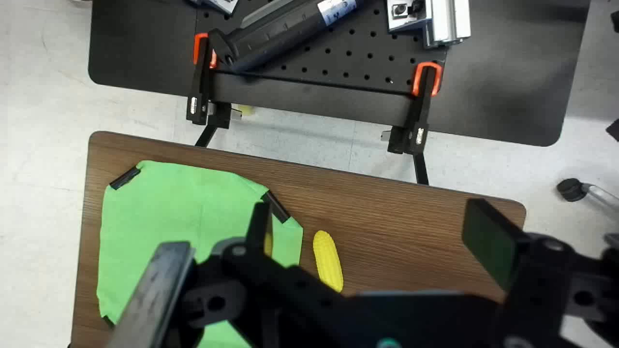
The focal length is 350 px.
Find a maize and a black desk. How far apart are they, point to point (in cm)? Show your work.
Maize: at (328, 258), depth ≈ 47.9 cm
Black desk: at (319, 97), depth ≈ 50.7 cm
Difference across the image ≈ 22.5 cm
Depth difference = 50.7 - 47.9 = 2.8 cm
Distance = √(difference across the image² + depth difference²) = √(22.5² + 2.8²) = 22.7 cm
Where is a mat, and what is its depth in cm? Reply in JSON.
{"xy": [179, 213], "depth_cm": 53.0}
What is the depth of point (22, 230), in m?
1.327
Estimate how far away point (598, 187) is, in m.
1.130
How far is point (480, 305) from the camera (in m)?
0.095
